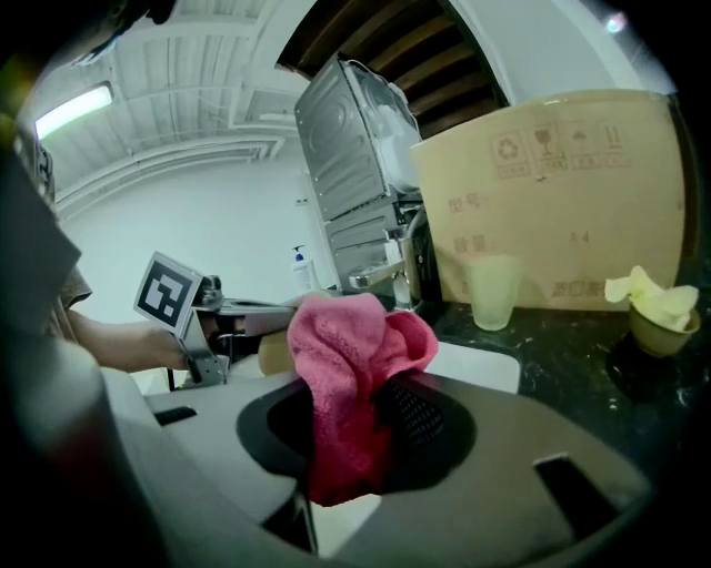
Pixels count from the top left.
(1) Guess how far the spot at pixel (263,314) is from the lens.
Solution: approximately 18.3 cm
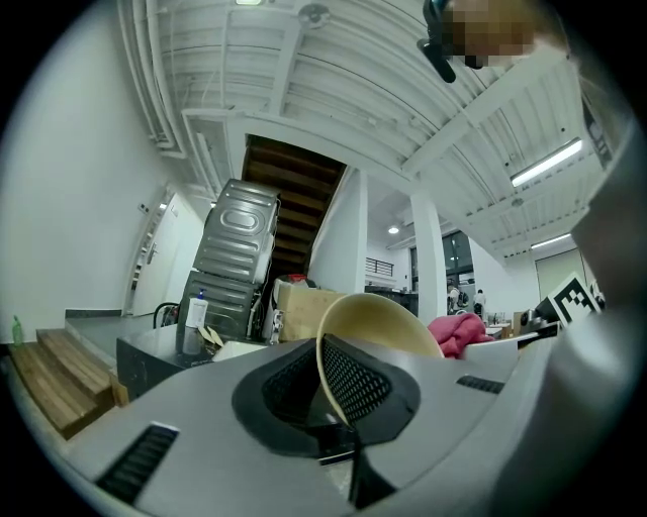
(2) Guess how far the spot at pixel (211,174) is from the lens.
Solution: approximately 178.9 cm
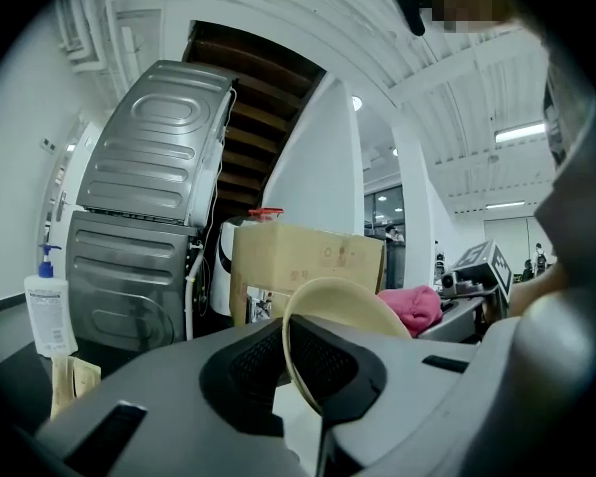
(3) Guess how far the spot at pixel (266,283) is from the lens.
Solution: approximately 37.1 cm
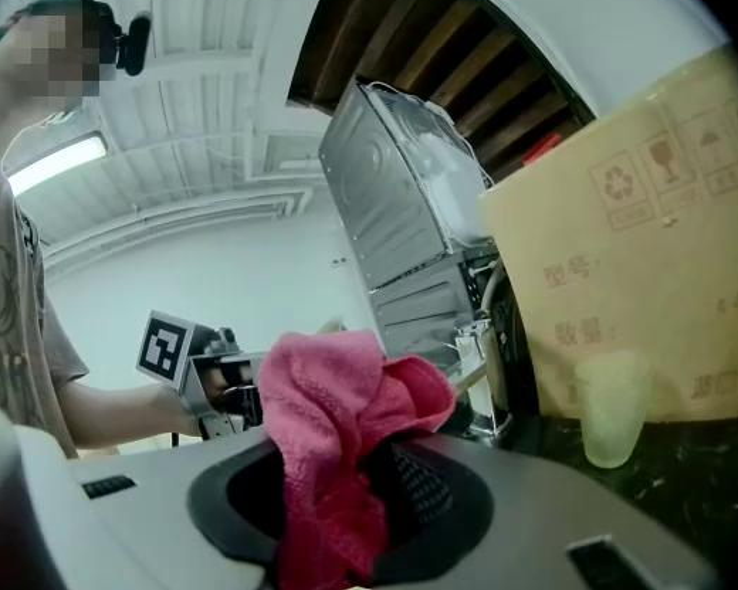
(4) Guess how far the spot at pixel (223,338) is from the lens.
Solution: approximately 20.5 cm
